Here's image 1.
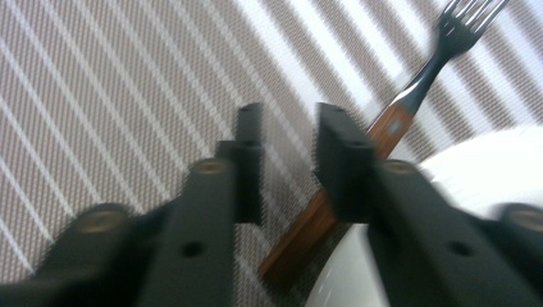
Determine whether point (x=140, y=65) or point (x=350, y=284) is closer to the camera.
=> I'd say point (x=350, y=284).
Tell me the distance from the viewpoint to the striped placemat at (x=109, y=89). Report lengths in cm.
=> 12.7 cm from the camera.
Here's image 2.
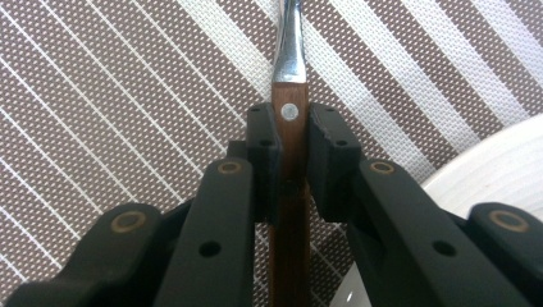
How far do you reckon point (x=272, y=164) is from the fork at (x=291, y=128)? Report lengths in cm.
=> roughly 2.3 cm
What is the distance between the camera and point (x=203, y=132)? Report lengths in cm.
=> About 10.9 cm from the camera.
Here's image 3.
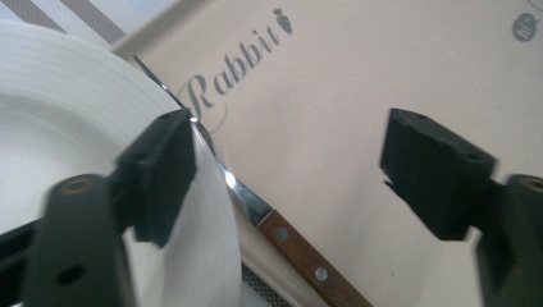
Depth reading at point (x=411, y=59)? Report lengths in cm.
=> Approximately 18.7 cm.
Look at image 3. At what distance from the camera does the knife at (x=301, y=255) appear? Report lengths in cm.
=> Close to 13.3 cm.
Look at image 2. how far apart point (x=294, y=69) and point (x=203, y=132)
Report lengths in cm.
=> About 4.2 cm, straight-line.
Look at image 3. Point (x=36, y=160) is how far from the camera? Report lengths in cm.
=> Roughly 13.0 cm.
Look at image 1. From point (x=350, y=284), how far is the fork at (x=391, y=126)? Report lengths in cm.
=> Around 7.6 cm, point to point.
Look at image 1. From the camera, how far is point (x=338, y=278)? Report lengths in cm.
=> It's about 9.8 cm away.
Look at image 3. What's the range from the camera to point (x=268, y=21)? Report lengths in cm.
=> It's roughly 17.8 cm from the lens.
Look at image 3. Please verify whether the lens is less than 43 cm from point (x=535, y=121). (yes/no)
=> Yes
